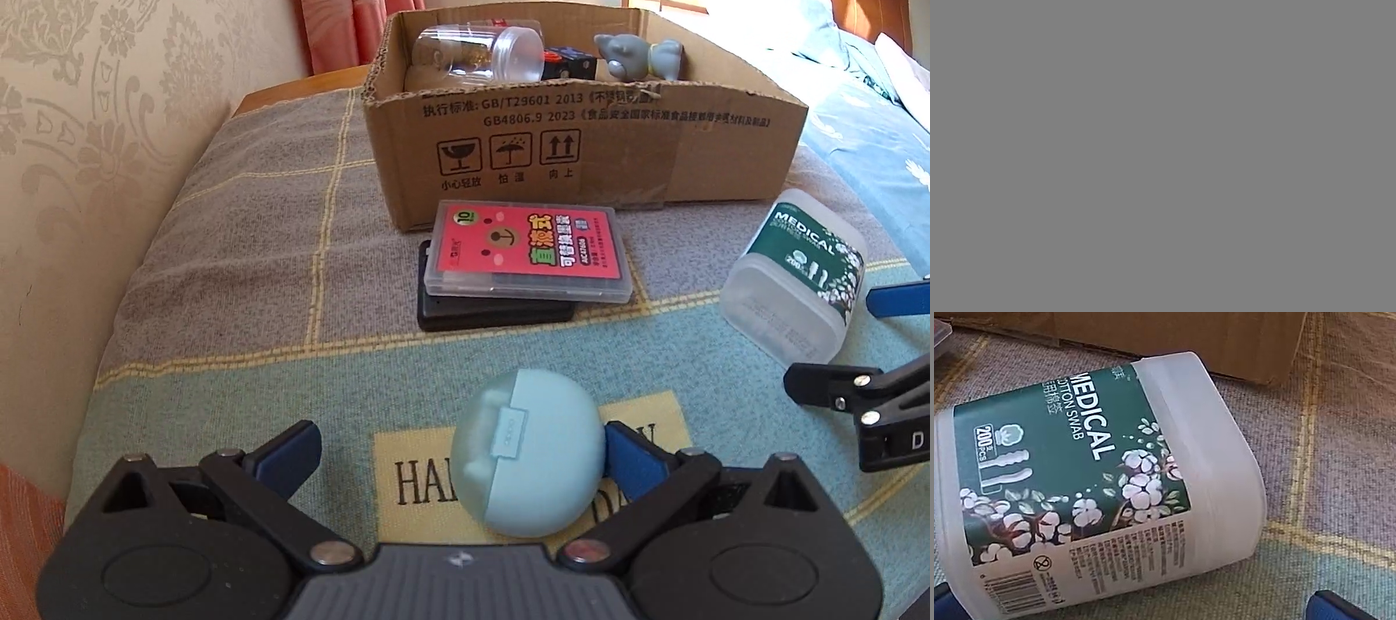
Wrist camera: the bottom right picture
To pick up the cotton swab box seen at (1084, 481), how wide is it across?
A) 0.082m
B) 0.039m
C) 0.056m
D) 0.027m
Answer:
A
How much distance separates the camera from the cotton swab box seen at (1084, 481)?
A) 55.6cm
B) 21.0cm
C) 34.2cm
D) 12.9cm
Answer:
D
